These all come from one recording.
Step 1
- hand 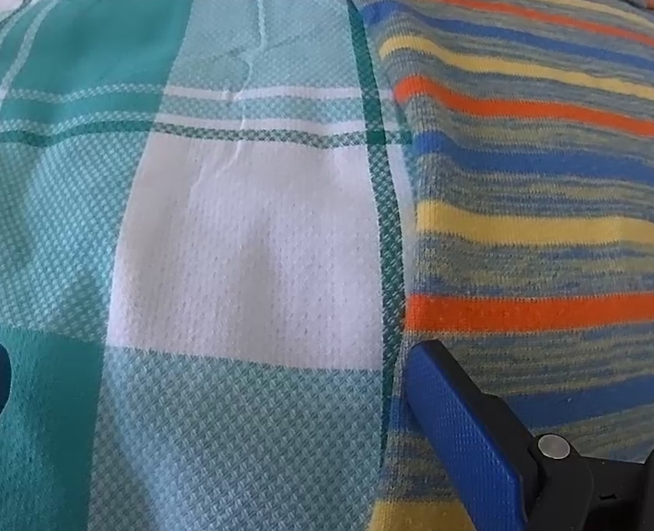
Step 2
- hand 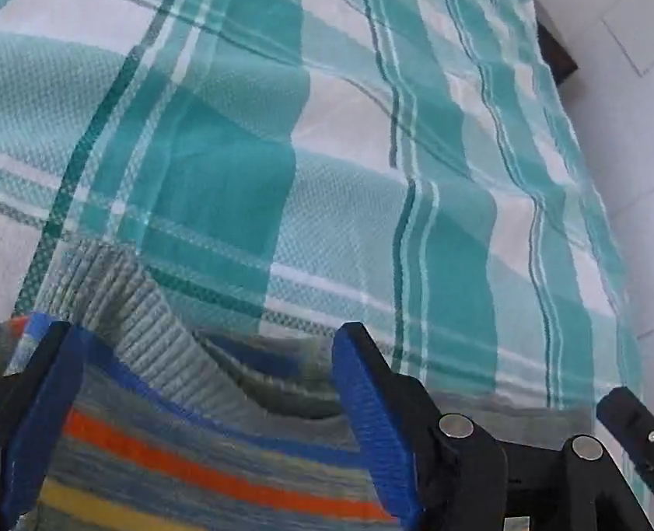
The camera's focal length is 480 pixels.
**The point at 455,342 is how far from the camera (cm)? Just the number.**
28.1

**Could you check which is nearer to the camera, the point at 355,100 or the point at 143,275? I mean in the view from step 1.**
point at 143,275

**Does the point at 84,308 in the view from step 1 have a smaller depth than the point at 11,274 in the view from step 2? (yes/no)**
Yes.

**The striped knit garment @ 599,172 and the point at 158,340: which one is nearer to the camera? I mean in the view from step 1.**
point at 158,340

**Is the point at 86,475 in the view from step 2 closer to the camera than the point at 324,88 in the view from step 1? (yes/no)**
Yes.

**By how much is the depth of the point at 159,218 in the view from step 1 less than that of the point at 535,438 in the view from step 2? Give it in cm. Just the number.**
15.4

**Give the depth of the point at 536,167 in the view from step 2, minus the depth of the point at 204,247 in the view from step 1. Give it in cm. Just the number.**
36.2

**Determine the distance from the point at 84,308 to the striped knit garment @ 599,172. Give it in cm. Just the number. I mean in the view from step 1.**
18.2

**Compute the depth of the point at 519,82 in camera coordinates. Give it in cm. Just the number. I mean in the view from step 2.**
62.7

